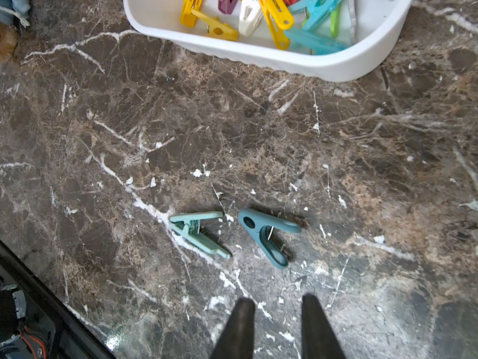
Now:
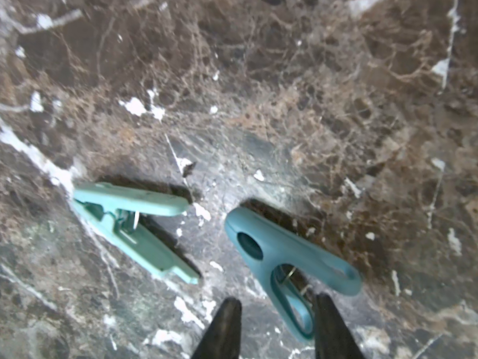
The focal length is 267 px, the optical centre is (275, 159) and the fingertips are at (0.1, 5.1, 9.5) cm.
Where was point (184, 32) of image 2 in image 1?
[216, 136]
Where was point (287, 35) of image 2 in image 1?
[256, 127]
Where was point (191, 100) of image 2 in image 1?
[221, 164]
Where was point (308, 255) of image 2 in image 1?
[277, 221]
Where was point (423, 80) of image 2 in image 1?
[311, 132]
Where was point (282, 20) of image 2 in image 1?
[253, 122]
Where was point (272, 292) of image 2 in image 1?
[264, 247]
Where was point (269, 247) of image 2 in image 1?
[257, 219]
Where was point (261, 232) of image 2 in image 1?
[253, 214]
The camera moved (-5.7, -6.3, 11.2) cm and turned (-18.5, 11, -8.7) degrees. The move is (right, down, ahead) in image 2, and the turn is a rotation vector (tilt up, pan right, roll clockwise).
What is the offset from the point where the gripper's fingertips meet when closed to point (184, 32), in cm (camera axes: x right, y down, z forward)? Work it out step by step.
Same point in image 1: (216, 136)
Lens distortion: small
With the camera's turn undone = (216, 136) rotated by (18.5, -11, 8.7) degrees = (162, 24)
Shift in x = 162 - 184 = -22 px
Pixels from centre = 162 - 275 = -113 px
Depth = (focal length * move right - pixels from centre * move ahead) / shift = (267 * (-5.7) - (-113) * 11.2) / (-22) = (-1521.9 - (-1265.6)) / (-22) = -256.3 / (-22) = 11.7 cm
Right of the camera: about -4.0 cm
Down from the camera: about -5.1 cm
Offset = (right, down, depth) - fingertips = (-4.0, -5.1, 11.7) - (0.1, 5.1, 9.5) = (-4.1, -10.2, 2.2) cm
Between the fingers? no
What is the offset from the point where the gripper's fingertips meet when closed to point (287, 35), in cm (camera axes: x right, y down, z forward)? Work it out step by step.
Same point in image 1: (256, 127)
Lens distortion: small
With the camera's turn undone = (256, 127) rotated by (18.5, -11, 8.7) degrees = (211, 23)
Shift in x = 211 - 287 = -76 px
Pixels from centre = 211 - 275 = -64 px
Depth = (focal length * move right - pixels from centre * move ahead) / shift = (267 * (-5.7) - (-64) * 11.2) / (-76) = (-1521.9 - (-716.8)) / (-76) = -805.1 / (-76) = 10.6 cm
Right of the camera: about 0.5 cm
Down from the camera: about -4.6 cm
Offset = (right, down, depth) - fingertips = (0.5, -4.6, 10.6) - (0.1, 5.1, 9.5) = (0.4, -9.7, 1.1) cm
Between the fingers? no
